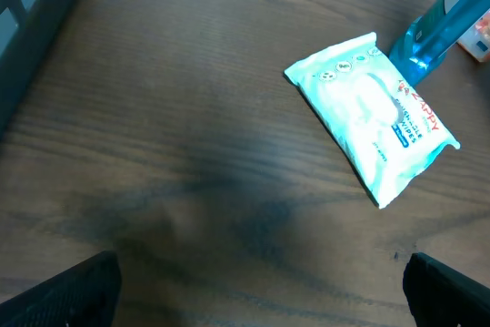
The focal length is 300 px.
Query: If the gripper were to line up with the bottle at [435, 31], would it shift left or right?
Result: Right
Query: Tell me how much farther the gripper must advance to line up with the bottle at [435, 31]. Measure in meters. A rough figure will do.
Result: 0.18 meters
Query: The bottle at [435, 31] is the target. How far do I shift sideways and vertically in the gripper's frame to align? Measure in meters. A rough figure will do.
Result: 0.14 meters to the right, 0.07 meters up
